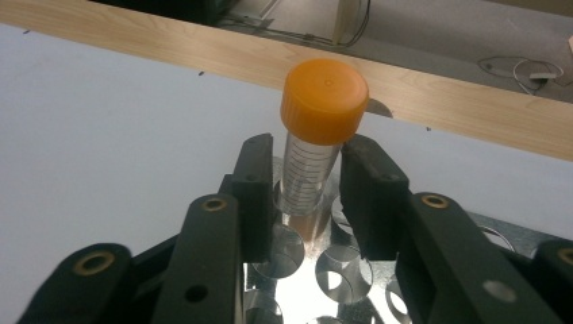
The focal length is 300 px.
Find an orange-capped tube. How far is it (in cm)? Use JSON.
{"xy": [325, 95], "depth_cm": 6.8}
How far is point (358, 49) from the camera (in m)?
1.489
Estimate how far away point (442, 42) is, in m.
1.563
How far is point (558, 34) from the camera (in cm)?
164.2
